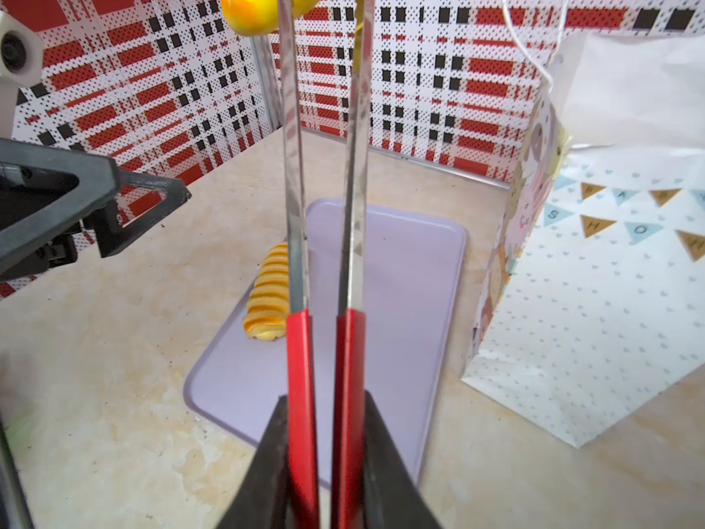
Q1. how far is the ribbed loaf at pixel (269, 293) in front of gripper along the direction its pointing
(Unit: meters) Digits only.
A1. 0.271

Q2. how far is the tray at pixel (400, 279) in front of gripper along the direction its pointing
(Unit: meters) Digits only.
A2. 0.314

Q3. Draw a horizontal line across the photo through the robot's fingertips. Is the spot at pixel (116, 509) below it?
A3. yes

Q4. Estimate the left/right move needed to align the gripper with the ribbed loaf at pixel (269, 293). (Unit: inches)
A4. left: 2.6

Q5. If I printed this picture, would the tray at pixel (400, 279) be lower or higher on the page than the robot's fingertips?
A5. higher

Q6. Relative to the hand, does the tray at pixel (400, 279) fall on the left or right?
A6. right

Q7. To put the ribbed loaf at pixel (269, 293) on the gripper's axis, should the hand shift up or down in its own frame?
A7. down

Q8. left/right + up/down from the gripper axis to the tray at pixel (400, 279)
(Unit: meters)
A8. right: 0.112; down: 0.165

